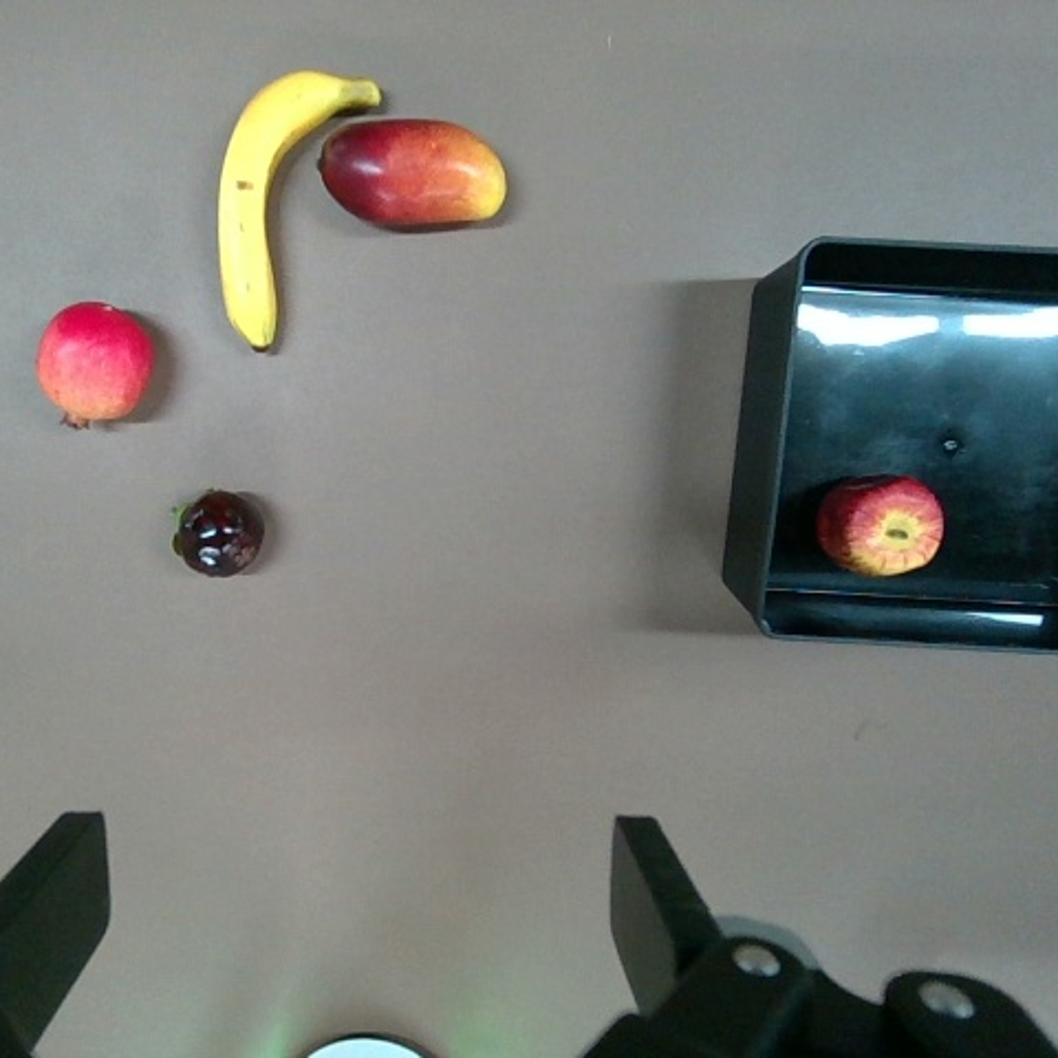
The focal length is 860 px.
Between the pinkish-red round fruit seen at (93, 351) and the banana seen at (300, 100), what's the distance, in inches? 8.3 inches.
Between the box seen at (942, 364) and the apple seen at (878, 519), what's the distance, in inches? 5.4 inches.
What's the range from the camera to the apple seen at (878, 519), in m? 0.548 metres.
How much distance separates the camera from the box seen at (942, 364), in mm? 593 millimetres.
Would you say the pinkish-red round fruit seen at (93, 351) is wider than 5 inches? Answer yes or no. No.
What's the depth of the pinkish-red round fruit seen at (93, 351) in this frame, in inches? 21.8 inches.
